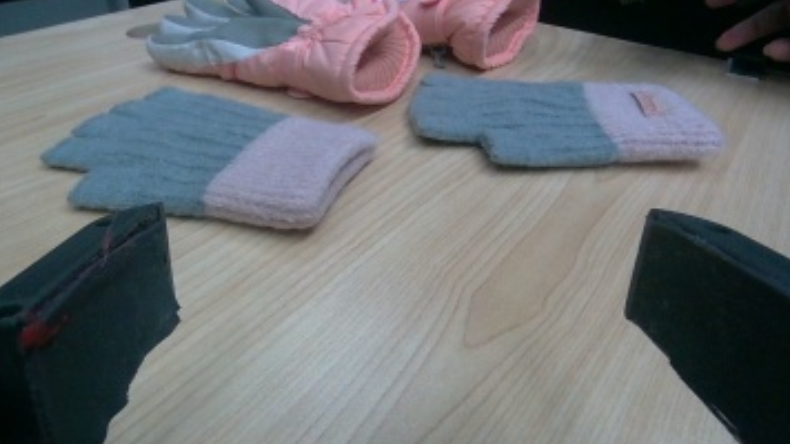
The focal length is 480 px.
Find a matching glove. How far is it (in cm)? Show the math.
Pixel: (540, 125)
Edge pixels: (410, 116), (719, 132)
Span in pixels = √((719 − 410)² + (132 − 116)²) = 309 px
True span ≈ 15.3 cm
Distance from the camera = focal length × true span / span in pixels = 480 × 15.3 / 309 = 23.8 cm
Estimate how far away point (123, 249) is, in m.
0.077
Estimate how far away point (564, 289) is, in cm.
17.6
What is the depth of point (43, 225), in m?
0.205
